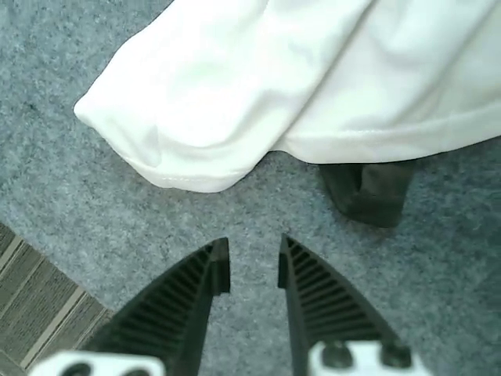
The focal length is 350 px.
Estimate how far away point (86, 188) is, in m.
0.221
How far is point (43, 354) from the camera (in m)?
1.019
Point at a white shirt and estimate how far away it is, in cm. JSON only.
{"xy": [258, 86], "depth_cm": 16.1}
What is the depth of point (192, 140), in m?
0.178
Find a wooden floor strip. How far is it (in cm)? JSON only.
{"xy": [36, 314], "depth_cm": 99.7}
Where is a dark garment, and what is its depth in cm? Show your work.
Position in the image: (369, 193)
Edges: (367, 165), (369, 224)
Size in pixels = √((369 - 367)² + (224 - 165)²) = 59 px
Physical size ≈ 3.2 cm
Depth = focal length · physical size / size in pixels = 350 · 3.2 / 59 = 19.0 cm
